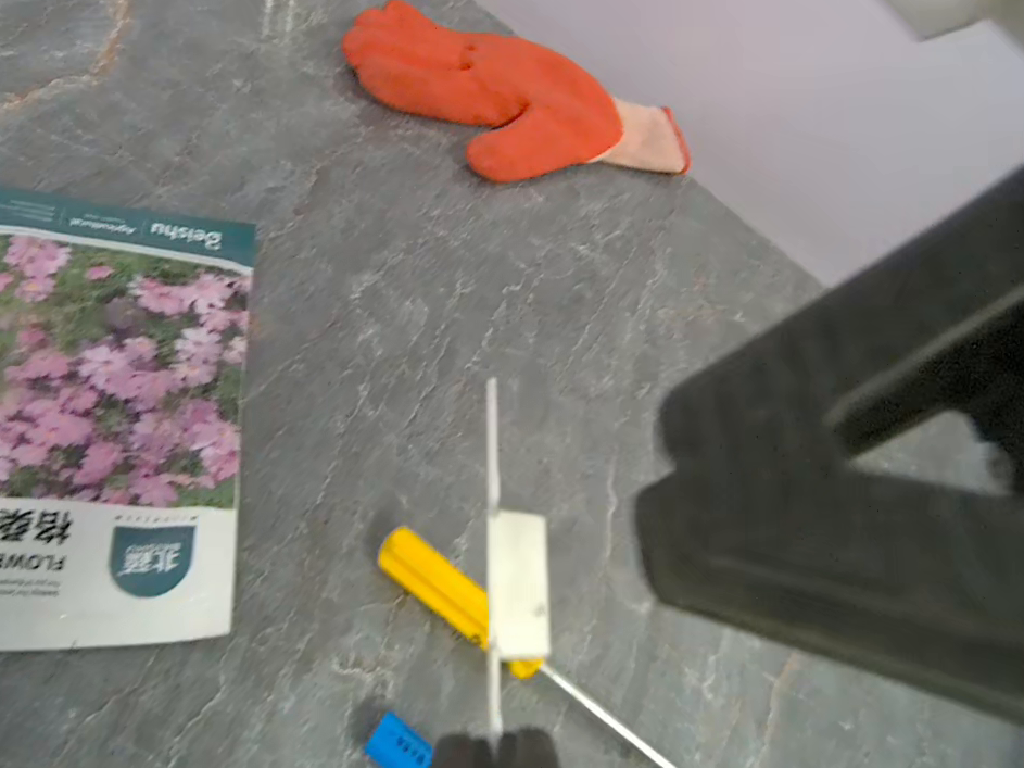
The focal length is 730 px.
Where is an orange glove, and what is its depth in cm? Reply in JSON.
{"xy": [449, 74], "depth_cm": 42.5}
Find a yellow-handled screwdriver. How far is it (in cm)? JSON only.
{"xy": [413, 563], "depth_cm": 25.9}
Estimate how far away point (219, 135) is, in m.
0.364
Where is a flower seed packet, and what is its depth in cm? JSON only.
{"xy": [43, 504], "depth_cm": 23.7}
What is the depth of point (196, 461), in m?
0.264
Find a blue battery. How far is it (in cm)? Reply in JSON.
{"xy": [397, 748], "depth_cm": 22.7}
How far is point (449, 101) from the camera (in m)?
0.426
